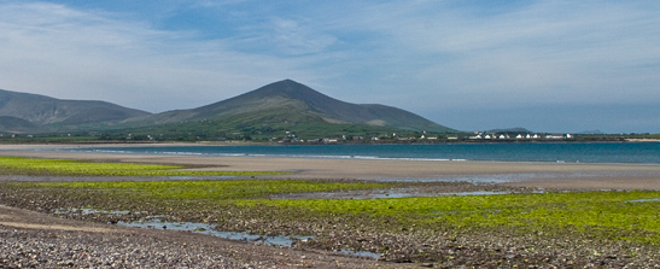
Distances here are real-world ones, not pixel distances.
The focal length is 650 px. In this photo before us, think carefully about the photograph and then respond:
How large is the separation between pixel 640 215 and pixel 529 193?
427 inches

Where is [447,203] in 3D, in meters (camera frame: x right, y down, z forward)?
(5.42, 3.26, 31.35)

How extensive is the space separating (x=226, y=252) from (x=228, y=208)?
12595 mm

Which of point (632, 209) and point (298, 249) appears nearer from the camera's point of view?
point (298, 249)

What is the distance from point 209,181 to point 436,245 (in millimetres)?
28912

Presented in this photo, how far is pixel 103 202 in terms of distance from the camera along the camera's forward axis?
1233 inches

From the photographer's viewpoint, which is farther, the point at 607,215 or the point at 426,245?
the point at 607,215

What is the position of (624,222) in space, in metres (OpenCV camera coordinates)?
(10.56, 3.23, 24.85)

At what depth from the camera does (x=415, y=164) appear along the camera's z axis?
78.6 m

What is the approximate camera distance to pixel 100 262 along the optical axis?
1352 centimetres

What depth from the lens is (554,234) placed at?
21880 mm

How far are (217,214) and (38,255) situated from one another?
12995mm

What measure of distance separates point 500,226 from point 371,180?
25.5 meters

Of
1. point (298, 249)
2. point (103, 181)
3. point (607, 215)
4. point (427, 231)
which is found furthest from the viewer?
point (103, 181)

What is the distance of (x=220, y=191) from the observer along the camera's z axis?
38.1 metres

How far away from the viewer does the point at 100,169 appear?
203ft

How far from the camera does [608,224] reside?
24.2 meters

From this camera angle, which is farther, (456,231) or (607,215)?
(607,215)

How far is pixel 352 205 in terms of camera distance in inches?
1184

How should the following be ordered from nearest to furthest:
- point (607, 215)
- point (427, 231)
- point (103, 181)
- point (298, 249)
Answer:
point (298, 249), point (427, 231), point (607, 215), point (103, 181)

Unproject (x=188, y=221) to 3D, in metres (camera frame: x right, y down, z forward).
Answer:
(-5.56, 3.42, 25.19)

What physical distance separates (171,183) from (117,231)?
23070 mm

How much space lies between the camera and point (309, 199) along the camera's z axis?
110ft
